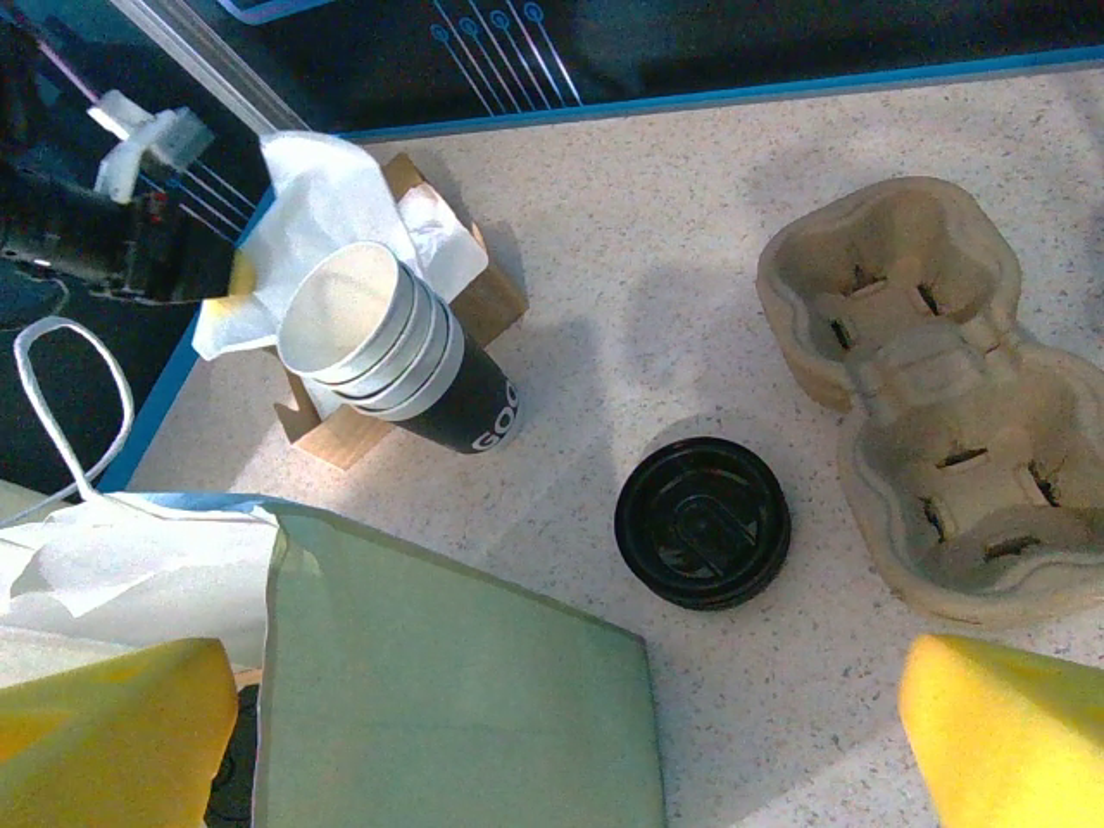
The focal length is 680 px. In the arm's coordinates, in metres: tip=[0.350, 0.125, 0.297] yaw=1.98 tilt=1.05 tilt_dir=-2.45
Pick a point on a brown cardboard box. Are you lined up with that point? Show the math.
Brown cardboard box: pixel (492, 302)
Spot straight below the gripper: (836, 764)
Error right in the image ≈ -0.179 m
Error up in the image ≈ 0.318 m
Image right, in the arm's axes = (cos(yaw), sin(yaw)) = (cos(1.98), sin(1.98)) = (-0.398, 0.917)
Image up, in the arm's axes = (-sin(yaw), cos(yaw)) = (-0.917, -0.398)
Move = error right · image right + error up · image up = -0.179 · (-0.398, 0.917) + 0.318 · (-0.917, -0.398) = (-0.220, -0.291) m
Goal = tip + move = (0.350, 0.125) + (-0.220, -0.291) = (0.130, -0.166) m
Distance to move = √((-0.220)² + (-0.291)²) = 0.365 m
Lined up (within 0.02 m)? 0.365 ≥ 0.02, so no
